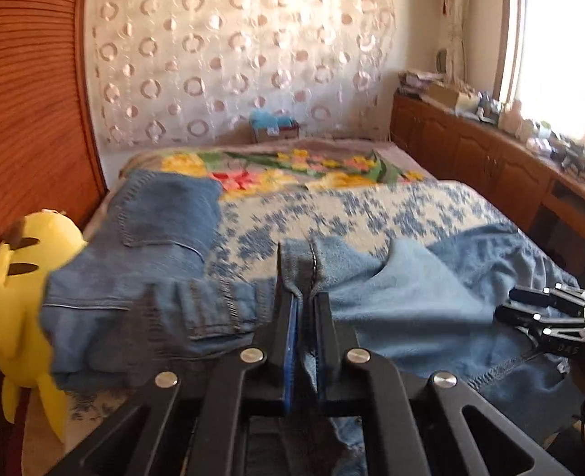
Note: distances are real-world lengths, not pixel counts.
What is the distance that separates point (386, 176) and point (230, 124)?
49.62 inches

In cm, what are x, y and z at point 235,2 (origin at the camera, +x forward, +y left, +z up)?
(134.3, 41.0, 156.3)

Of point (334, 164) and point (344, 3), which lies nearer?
point (334, 164)

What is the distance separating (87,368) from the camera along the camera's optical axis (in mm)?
164

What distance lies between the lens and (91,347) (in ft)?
0.546

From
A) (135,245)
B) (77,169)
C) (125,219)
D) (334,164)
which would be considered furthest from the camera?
(334,164)

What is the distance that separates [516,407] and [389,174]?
46.13 inches

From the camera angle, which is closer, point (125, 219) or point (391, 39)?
point (125, 219)

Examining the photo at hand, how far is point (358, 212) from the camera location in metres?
0.422

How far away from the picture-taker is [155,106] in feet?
5.425

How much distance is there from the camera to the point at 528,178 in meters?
1.007

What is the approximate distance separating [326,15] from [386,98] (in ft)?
2.765

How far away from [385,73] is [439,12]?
0.870m

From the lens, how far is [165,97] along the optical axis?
1639 mm

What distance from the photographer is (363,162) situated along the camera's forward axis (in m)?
1.286

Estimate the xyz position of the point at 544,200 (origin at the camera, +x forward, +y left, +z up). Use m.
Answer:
(0.927, -1.217, 0.169)

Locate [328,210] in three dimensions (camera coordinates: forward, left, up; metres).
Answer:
(0.422, -0.055, 0.043)

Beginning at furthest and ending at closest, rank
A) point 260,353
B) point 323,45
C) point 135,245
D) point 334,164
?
point 323,45 > point 334,164 > point 135,245 > point 260,353

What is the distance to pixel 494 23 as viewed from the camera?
1.127m

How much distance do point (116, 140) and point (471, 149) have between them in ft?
8.012

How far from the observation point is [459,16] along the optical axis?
1.297m

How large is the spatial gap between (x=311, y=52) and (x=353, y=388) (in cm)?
212.0

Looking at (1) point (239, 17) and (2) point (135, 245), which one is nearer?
(2) point (135, 245)
